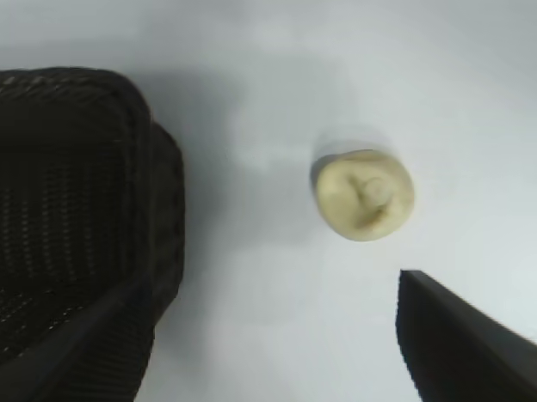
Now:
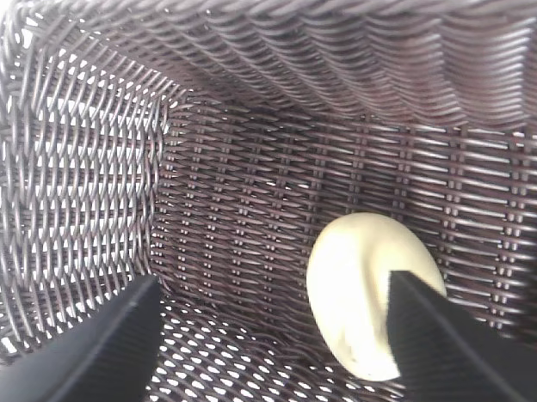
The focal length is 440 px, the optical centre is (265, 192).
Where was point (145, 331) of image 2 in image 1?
on the gripper
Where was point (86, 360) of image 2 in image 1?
on the gripper
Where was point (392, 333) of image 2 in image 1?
on the gripper
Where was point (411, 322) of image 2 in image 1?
on the gripper
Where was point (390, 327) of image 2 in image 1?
on the gripper
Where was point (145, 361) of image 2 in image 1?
on the gripper
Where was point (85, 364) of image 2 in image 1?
on the gripper
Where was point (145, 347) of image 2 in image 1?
on the gripper
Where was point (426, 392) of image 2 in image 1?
on the gripper
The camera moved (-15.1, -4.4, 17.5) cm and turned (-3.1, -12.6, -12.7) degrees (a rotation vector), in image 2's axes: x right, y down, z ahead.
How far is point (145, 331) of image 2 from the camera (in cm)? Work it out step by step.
In image 1: it moves with the camera, so can't triangulate
Estimated depth ≈ 10.8 cm
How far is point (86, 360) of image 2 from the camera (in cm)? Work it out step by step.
In image 1: it moves with the camera, so can't triangulate
Estimated depth ≈ 7.8 cm
